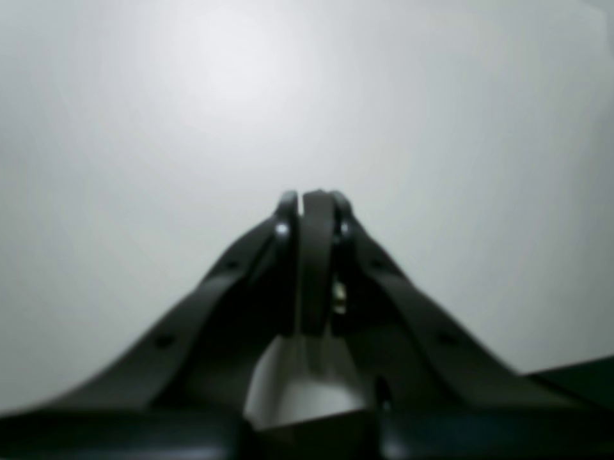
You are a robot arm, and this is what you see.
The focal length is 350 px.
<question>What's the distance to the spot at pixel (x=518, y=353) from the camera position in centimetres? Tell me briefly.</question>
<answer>13.1 centimetres, roughly.</answer>
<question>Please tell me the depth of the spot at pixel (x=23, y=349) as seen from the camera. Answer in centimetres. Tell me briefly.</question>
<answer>About 12.9 centimetres.</answer>
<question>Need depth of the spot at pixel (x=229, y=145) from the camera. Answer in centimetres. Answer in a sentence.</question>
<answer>The camera is 14.2 centimetres from the spot at pixel (x=229, y=145).</answer>
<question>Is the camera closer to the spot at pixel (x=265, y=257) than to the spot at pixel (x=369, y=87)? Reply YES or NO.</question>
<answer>YES</answer>
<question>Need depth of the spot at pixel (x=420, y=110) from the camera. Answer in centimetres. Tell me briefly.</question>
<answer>14.5 centimetres from the camera.</answer>
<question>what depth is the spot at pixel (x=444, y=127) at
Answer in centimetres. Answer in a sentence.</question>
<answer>The depth is 14.4 centimetres.</answer>
